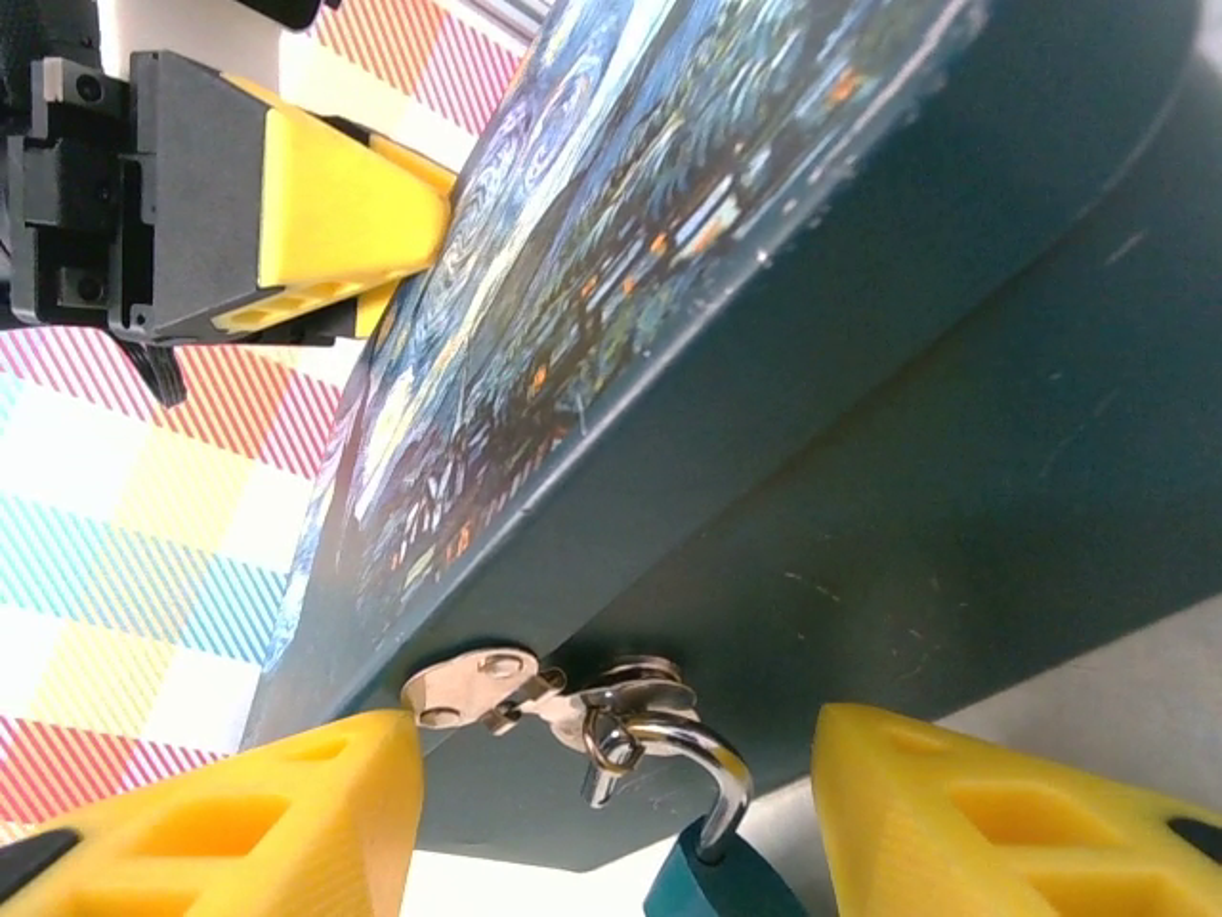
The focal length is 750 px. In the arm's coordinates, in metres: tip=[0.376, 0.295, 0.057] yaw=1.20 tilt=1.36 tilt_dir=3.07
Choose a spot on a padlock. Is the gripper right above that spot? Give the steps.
Padlock: at (711, 877)
Where the gripper would land: (614, 744)
Gap right in the image ~ -0.015 m (measured in the arm's xy plane; from this camera angle, the point appears right of the landing spot)
Gap up in the image ~ -0.008 m
Image right, in the arm's axes = (cos(yaw), sin(yaw)) = (cos(1.20), sin(1.20)) = (0.362, 0.932)
Image up, in the arm's axes = (-sin(yaw), cos(yaw)) = (-0.932, 0.362)
Move = gap right * image right + gap up * image up = -0.015 * (0.362, 0.932) + (-0.008) * (-0.932, 0.362) = (0.002, -0.017) m
Target = tip + move = (0.376, 0.295) + (0.002, -0.017) = (0.378, 0.278) m
Length of the move = sqrt(0.002**2 + (-0.017)**2) = 0.017 m
Lined up (within 0.02 m)? 0.017 < 0.02, so yes
